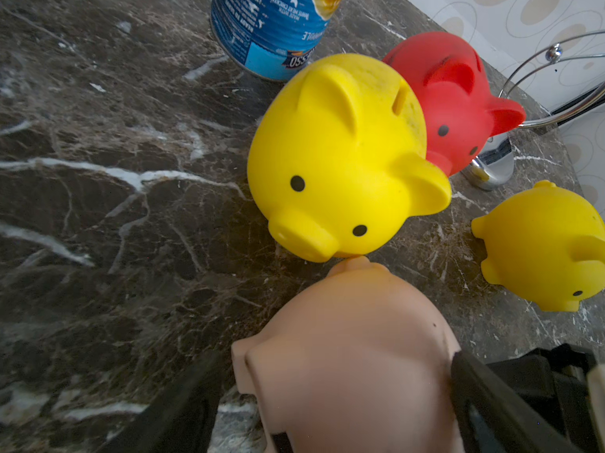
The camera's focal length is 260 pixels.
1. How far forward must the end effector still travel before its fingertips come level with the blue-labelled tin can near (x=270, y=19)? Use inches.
about 6.0 in
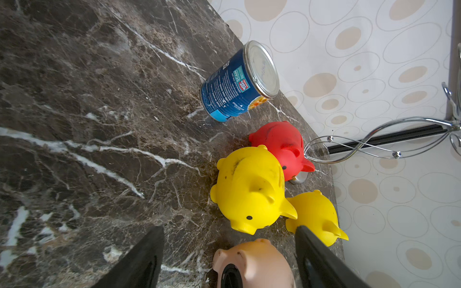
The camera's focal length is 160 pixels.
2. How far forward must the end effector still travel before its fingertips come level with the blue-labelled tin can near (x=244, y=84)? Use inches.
about 7.0 in
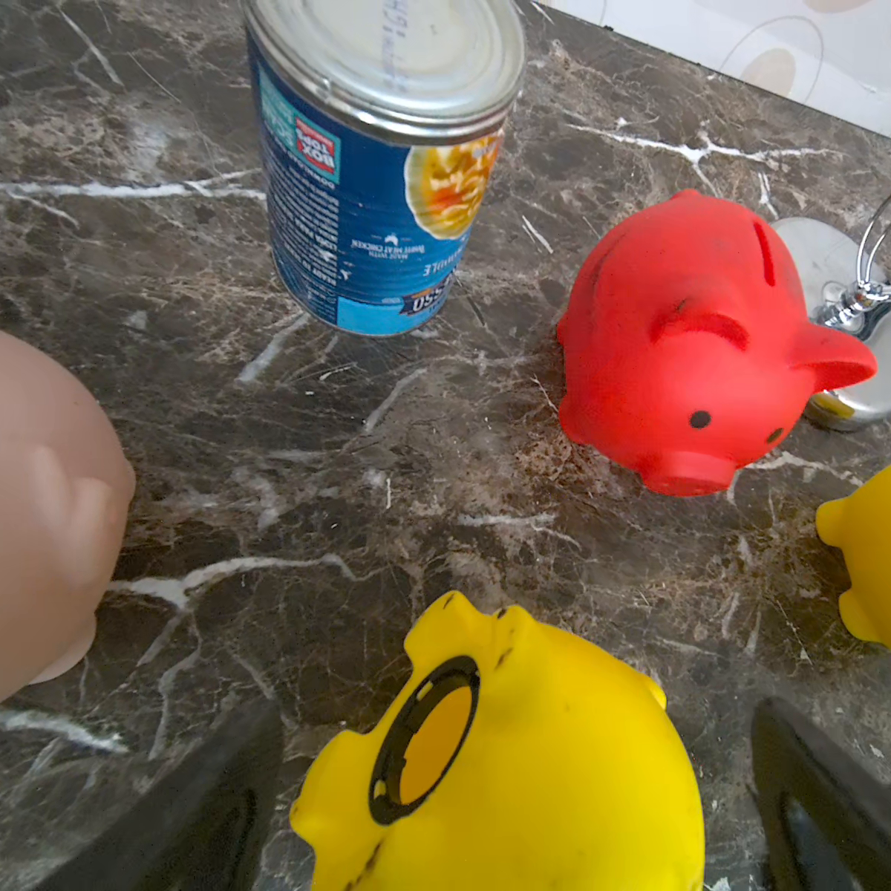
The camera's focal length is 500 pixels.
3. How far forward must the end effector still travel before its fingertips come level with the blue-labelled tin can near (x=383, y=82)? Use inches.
about 4.1 in
